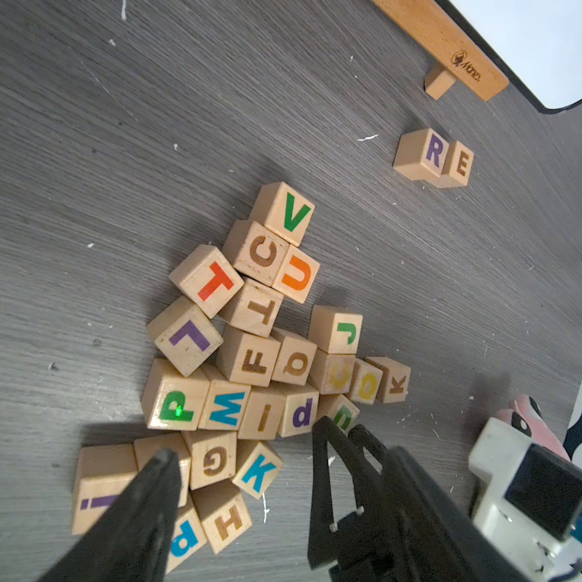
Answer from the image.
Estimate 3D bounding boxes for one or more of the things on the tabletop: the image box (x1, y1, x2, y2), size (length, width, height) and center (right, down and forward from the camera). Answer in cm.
- wooden letter block: [147, 296, 223, 376]; [3.1, 2.9, 3.0]; [-6.6, 2.3, 19.4] cm
- wooden letter block: [141, 358, 210, 430]; [3.2, 3.0, 3.0]; [-7.2, 5.6, 19.7] cm
- wooden letter block: [169, 245, 243, 318]; [3.0, 2.8, 3.0]; [-5.4, -0.8, 19.6] cm
- wooden letter block: [249, 182, 315, 246]; [3.1, 2.8, 3.1]; [-1.0, -4.8, 21.8] cm

